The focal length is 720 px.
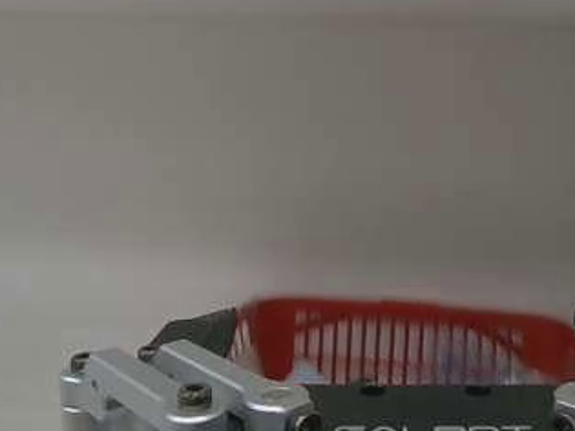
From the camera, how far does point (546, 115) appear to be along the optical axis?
503 millimetres

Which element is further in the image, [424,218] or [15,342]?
[15,342]

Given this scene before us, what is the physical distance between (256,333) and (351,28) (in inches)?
9.35

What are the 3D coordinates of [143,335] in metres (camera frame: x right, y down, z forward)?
(-0.116, 0.097, 0.614)

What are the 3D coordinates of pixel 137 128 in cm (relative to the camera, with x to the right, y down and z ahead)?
(-11.7, -6.9, 58.0)

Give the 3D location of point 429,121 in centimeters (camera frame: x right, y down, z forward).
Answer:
(10.6, -7.0, 52.4)

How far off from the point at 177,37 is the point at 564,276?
1.138ft

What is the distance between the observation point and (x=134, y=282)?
60.7 centimetres

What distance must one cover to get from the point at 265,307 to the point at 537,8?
30.3 cm

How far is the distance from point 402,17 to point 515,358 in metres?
0.268

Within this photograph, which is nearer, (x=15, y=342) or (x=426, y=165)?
(x=426, y=165)

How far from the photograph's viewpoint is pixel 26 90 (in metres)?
0.596

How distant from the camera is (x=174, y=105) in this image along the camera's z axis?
22.38 inches

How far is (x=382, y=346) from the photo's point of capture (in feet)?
1.821

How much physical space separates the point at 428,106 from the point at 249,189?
153mm

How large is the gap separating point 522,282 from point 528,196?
0.066 meters

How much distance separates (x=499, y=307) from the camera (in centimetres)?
54.0

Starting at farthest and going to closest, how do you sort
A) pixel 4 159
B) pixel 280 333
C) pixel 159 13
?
pixel 4 159 → pixel 280 333 → pixel 159 13

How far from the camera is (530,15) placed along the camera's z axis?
1.295 ft

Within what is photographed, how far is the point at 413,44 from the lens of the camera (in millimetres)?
516

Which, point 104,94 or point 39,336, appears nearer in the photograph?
point 104,94

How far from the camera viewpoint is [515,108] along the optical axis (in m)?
0.508

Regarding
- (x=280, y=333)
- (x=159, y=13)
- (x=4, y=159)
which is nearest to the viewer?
(x=159, y=13)
